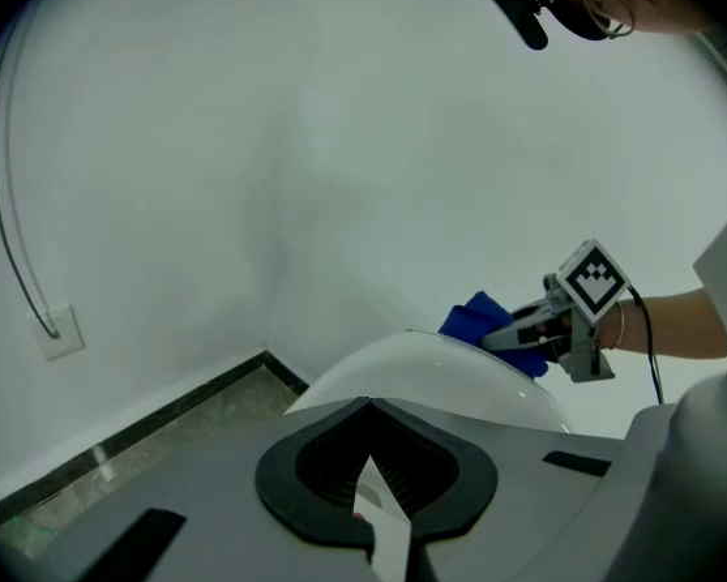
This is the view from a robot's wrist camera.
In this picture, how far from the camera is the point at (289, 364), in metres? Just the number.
0.691
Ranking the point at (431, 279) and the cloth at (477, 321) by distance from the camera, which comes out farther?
point at (431, 279)
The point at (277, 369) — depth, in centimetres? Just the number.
72.2
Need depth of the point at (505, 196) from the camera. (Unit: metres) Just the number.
0.352
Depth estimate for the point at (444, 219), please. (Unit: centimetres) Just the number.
41.5
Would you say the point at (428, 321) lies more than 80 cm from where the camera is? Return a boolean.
false
